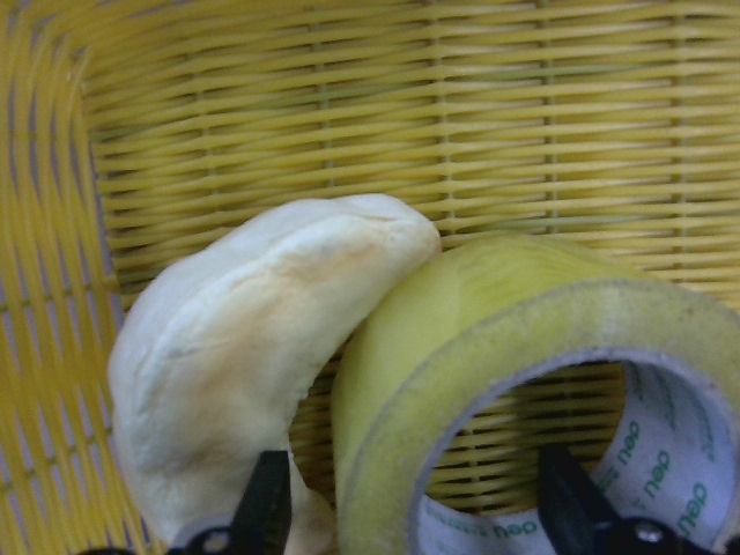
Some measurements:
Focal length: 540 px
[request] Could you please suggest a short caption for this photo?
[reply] Bread and tape in a yellow basket
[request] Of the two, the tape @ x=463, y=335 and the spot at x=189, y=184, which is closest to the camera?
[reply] the tape @ x=463, y=335
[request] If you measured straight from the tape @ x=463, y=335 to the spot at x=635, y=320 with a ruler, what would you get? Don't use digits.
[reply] four centimetres
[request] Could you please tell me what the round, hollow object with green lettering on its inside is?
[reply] A roll of packing tape
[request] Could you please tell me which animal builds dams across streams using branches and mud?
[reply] The beaver
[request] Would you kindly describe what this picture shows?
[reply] A curved, pale piece of bread lies beside a roll of yellowish tape in a woven yellow basket, with dark gripper fingertips at the bottom edge.
